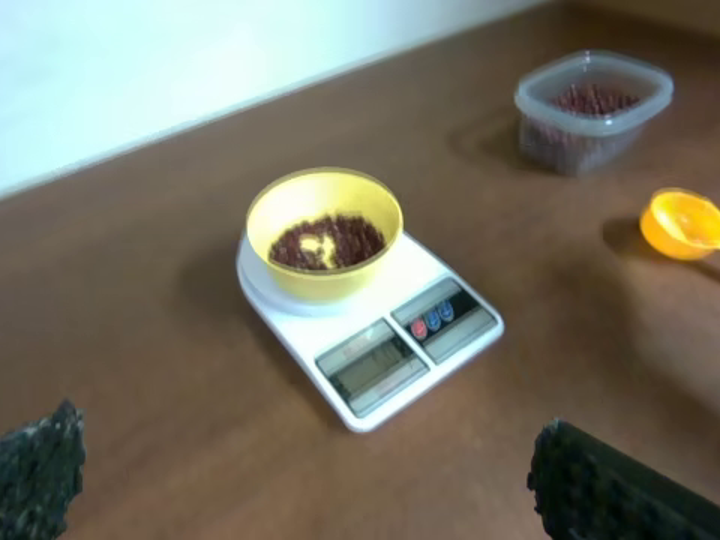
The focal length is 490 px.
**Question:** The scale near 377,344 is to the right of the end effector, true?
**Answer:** Yep.

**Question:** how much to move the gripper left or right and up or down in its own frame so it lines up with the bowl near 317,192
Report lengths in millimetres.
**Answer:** Right by 1 mm, down by 52 mm.

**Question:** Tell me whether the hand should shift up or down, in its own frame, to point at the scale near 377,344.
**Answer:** Down.

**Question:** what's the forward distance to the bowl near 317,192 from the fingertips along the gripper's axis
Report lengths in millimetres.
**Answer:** 338 mm.

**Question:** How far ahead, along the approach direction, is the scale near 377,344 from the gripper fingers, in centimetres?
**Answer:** 23.8 cm.

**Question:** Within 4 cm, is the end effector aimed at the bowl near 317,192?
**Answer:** Nope.

